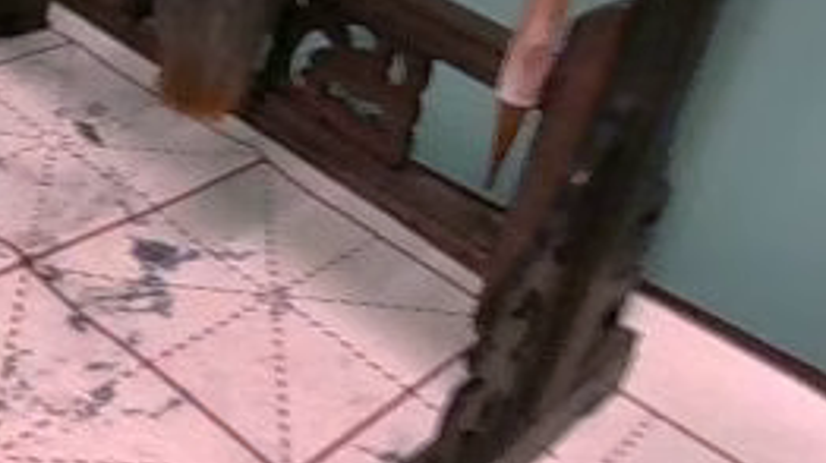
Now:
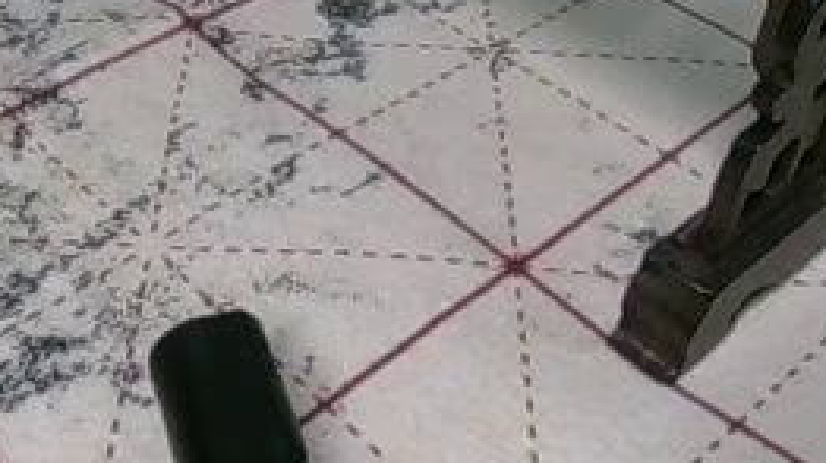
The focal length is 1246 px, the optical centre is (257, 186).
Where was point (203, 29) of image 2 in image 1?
[35, 267]
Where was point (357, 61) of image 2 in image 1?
[164, 300]
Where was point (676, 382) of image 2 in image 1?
out of view
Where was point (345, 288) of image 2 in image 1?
out of view
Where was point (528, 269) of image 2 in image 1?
out of view
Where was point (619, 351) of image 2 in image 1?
out of view
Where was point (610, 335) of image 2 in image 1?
out of view
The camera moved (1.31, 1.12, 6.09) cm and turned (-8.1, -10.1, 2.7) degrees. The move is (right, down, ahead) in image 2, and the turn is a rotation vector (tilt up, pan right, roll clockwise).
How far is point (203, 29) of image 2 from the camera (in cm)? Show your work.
Same point in image 1: (35, 267)
Lens distortion: small
Without the rotation = (35, 267) rotated by (8.1, 10.1, -2.7) degrees = (257, 95)
Shift in y = 95 − 29 = 66 px
Pixels from centre = 95 − 186 = -91 px
Depth = (focal length × move down − pixels from centre × move ahead) ÷ shift = (1246 × 1.12 − (-91) × 6.09) ÷ 66 = (1395.52 − (-554.19)) ÷ 66 = 1949.71 ÷ 66 = 29.5 cm
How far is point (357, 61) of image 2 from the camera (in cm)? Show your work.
Same point in image 1: (164, 300)
Lens distortion: small
Without the rotation = (164, 300) rotated by (8.1, 10.1, -2.7) degrees = (386, 122)
Shift in y = 122 − 61 = 61 px
Pixels from centre = 122 − 186 = -64 px
Depth = (focal length × move down − pixels from centre × move ahead) ÷ shift = (1246 × 1.12 − (-64) × 6.09) ÷ 61 = (1395.52 − (-389.76)) ÷ 61 = 1785.28 ÷ 61 = 29.3 cm
